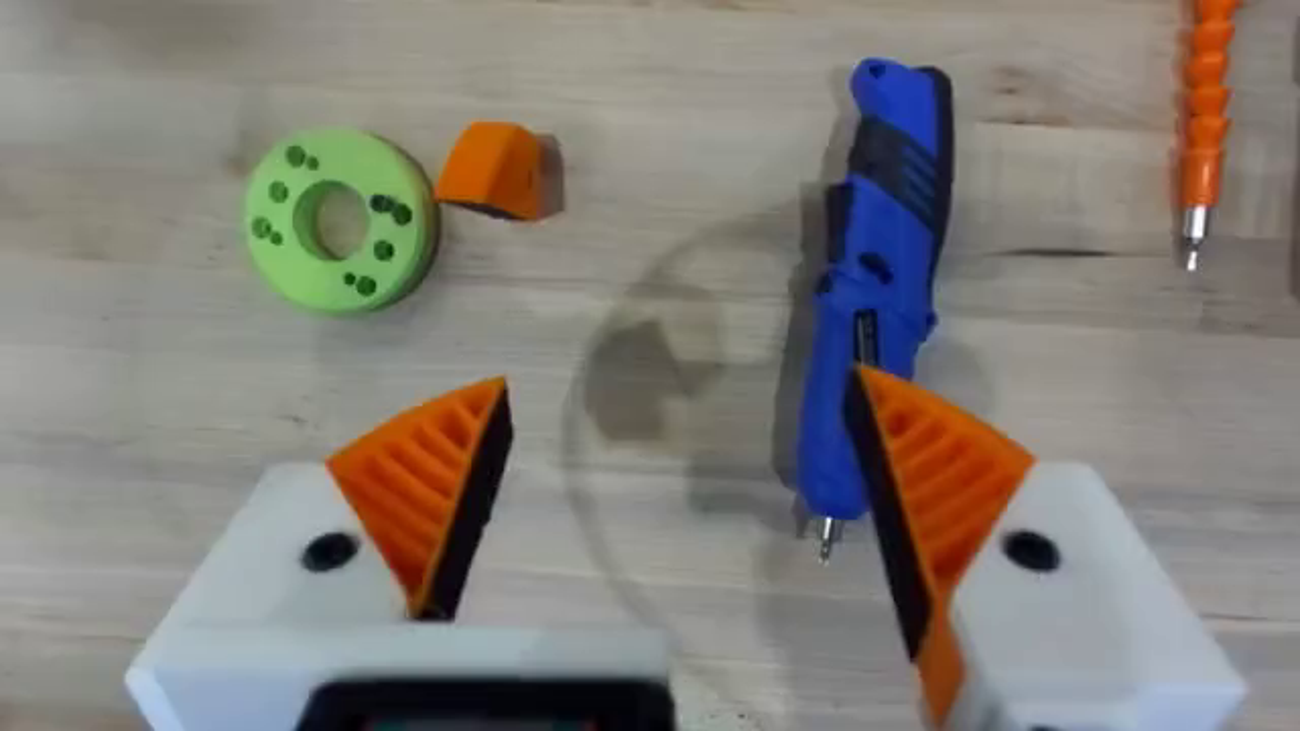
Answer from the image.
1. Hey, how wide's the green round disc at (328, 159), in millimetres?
Approximately 91 millimetres
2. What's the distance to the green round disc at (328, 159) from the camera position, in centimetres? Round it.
Approximately 35 centimetres
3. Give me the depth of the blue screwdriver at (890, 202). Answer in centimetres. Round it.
Approximately 32 centimetres
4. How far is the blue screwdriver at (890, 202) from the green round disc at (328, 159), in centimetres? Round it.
Approximately 26 centimetres
